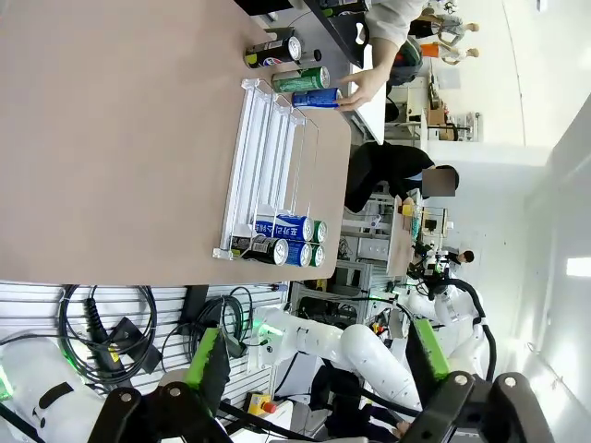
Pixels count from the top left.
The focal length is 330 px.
Input: I wonder if the spot at x=186, y=149 is further away from the camera than the spot at x=516, y=272. Write 1 for yes and 0 for no.
Output: 0
Input: Which sits in front relative to the camera, the spot at x=509, y=110 or the spot at x=315, y=193?
Output: the spot at x=315, y=193
Input: Which lies at the greater depth: the spot at x=33, y=89 or the spot at x=369, y=299?
Output: the spot at x=369, y=299
Input: Distance from camera to the spot at x=581, y=289: does it exceed 4 feet? Write 1 for yes and 0 for no.
Output: 1
Input: Distance of the spot at x=186, y=149 relative to the spot at x=581, y=289? I need it in feet. Roughly is fine. Write numbers in words.
Output: eleven feet
Input: The spot at x=33, y=89 and the spot at x=509, y=110: distance? I need it in feet. Roughly is fine. Write numbers in words.
Output: eighteen feet
